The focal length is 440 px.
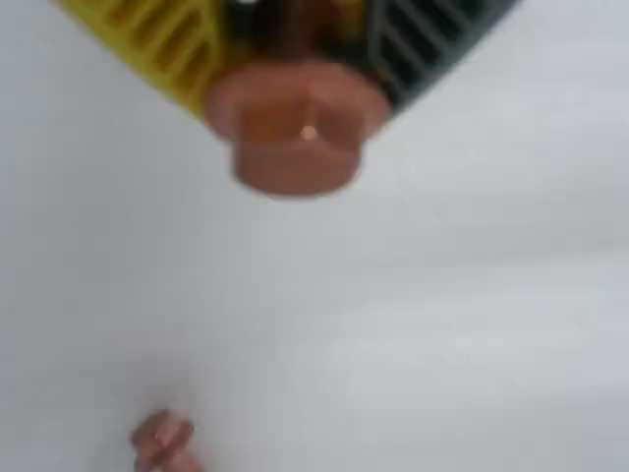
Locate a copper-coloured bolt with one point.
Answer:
[296,133]

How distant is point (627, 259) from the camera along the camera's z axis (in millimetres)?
248
